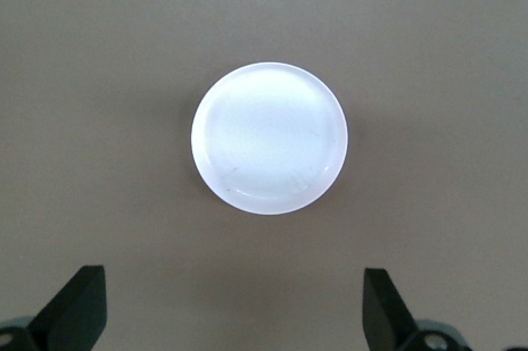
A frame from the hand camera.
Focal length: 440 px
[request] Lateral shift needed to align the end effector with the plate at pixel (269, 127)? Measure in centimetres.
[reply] 1.5 centimetres to the right.
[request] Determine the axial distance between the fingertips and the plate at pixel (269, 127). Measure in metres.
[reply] 0.366 metres.
